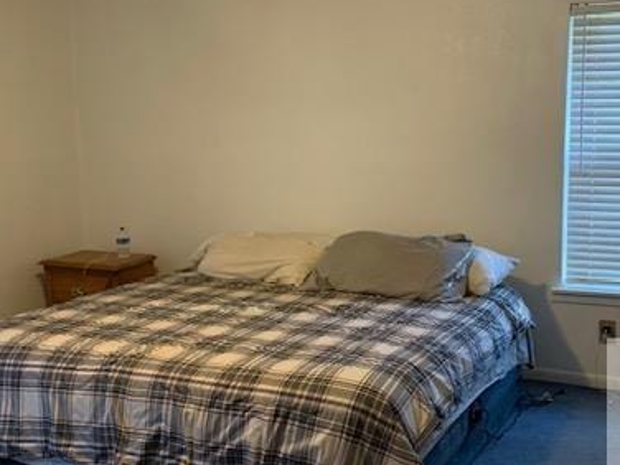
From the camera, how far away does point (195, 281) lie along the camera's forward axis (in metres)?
3.95

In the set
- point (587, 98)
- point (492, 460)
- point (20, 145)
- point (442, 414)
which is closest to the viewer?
point (442, 414)

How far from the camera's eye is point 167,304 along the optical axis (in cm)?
348

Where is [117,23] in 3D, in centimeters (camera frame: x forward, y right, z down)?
(479, -115, -126)

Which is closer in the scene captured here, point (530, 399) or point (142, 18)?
point (530, 399)

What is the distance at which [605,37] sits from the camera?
3.58 meters

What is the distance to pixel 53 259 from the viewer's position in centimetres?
466

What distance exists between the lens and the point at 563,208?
379cm

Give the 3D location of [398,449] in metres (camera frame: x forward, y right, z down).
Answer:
(2.32, 0.26, 0.65)

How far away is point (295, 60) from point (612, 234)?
1.94 m

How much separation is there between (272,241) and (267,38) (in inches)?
46.7

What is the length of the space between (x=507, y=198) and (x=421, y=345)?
1.39m

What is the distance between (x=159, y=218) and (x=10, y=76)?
1.15 metres

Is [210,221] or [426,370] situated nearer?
[426,370]

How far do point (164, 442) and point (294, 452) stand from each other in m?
0.46

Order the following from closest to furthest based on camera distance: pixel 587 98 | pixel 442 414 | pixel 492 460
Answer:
pixel 442 414 < pixel 492 460 < pixel 587 98

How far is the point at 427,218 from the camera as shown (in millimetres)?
4095

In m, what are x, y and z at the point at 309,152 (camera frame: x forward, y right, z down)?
(4.36, 0.00, -0.45)

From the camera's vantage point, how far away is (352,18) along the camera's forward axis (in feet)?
13.6

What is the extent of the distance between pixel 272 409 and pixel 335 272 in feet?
4.22

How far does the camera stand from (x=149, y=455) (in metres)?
2.61

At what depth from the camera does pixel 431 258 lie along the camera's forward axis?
3501 millimetres
